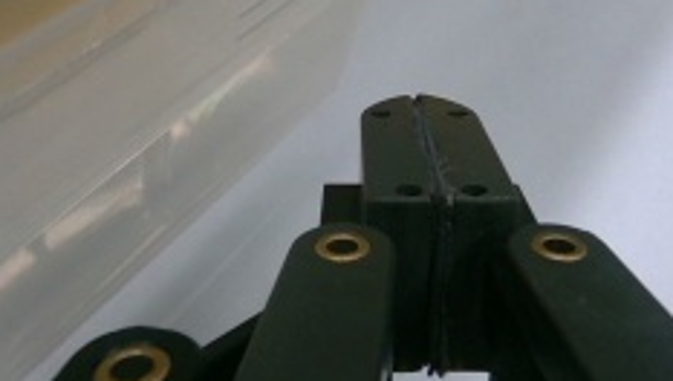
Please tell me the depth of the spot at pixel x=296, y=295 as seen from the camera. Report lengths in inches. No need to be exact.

3

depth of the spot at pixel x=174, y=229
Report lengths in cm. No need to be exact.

17

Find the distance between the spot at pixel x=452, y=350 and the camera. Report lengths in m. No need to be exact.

0.09

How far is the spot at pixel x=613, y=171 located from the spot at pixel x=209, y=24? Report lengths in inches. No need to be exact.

6

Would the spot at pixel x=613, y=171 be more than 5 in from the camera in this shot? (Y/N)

Y.

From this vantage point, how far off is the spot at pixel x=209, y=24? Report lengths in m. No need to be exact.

0.21

